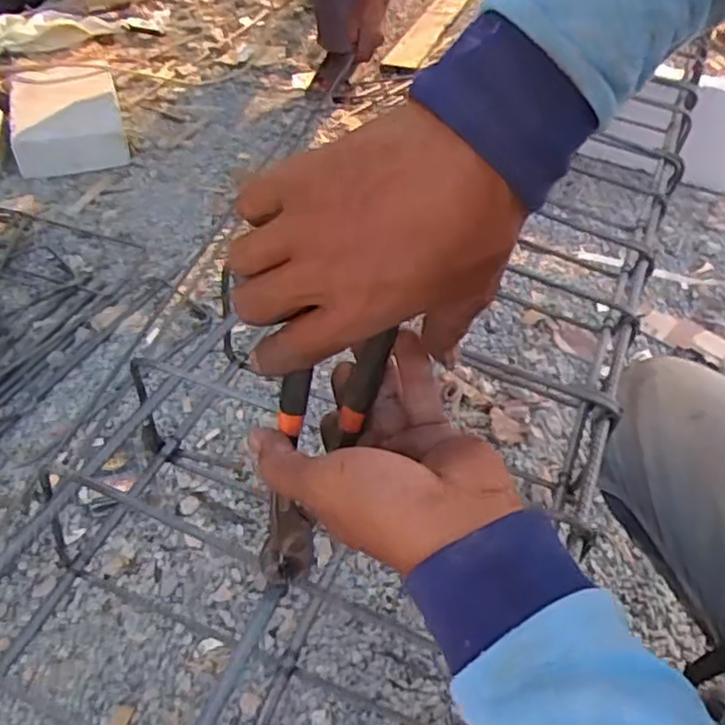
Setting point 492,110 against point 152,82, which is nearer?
point 492,110

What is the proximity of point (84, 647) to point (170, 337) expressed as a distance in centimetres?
44.8

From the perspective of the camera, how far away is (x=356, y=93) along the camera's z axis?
1.611 metres

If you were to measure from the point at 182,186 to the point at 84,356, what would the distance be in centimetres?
47.7

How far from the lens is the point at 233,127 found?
1.487 metres

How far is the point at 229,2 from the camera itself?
202.4 centimetres

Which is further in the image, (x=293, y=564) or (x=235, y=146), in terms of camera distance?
(x=235, y=146)

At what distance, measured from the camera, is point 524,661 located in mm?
246

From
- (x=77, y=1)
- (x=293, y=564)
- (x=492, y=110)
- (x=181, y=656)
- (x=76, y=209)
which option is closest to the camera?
(x=492, y=110)

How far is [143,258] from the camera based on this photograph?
1125 mm

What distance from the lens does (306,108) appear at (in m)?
1.538

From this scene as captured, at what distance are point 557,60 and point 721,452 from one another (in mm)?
398

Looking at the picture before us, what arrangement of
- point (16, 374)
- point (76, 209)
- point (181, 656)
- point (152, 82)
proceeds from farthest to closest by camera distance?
point (152, 82)
point (76, 209)
point (16, 374)
point (181, 656)

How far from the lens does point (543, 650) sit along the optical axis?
0.813 feet

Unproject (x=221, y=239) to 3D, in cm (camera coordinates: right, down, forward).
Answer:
(-23.7, -20.6, 115.8)

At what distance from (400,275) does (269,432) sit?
122 millimetres

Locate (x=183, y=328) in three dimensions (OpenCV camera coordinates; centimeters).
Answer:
(-26.4, -5.1, 101.9)

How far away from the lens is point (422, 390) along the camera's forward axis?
1.136ft

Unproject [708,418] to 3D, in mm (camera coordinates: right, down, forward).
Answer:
(283, 46, 562)

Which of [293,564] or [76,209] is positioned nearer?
[293,564]

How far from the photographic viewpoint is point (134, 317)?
1.037m

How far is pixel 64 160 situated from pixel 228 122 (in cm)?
37.6

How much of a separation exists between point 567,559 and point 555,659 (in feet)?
0.149
